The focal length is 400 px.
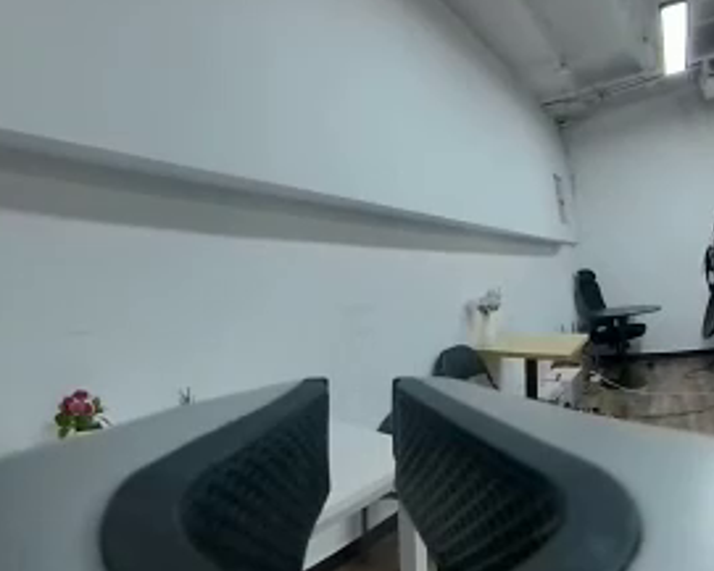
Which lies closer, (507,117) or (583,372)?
(507,117)

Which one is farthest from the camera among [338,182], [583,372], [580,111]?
[580,111]

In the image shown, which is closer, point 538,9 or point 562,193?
point 538,9

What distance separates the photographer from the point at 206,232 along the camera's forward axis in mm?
1217

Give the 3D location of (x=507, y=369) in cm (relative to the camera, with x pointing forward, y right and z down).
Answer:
(274.2, 103.7, 61.6)

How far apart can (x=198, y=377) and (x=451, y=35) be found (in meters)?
2.586

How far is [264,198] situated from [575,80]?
397.2 cm

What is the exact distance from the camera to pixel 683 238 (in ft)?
12.382

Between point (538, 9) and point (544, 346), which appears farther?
point (538, 9)

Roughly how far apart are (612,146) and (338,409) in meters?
4.636

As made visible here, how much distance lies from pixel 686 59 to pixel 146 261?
4238 millimetres

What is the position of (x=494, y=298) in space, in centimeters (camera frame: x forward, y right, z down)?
(237.1, 82.6, 9.8)

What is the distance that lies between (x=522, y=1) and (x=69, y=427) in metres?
3.397

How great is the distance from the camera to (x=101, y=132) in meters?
0.814

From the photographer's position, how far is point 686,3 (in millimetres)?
1858

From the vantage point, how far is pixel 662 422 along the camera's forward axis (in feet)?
7.725

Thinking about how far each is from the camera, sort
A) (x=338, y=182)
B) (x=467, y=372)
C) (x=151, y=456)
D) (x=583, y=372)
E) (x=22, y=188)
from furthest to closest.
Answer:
(x=583, y=372) > (x=467, y=372) > (x=338, y=182) > (x=22, y=188) > (x=151, y=456)

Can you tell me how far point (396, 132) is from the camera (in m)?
1.730

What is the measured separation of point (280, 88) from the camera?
1228 mm

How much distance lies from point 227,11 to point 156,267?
2.807ft

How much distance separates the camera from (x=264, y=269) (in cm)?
137.9

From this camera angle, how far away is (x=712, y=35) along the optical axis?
102.93 inches

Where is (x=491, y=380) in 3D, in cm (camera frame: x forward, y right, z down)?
(234.6, 78.8, 58.3)
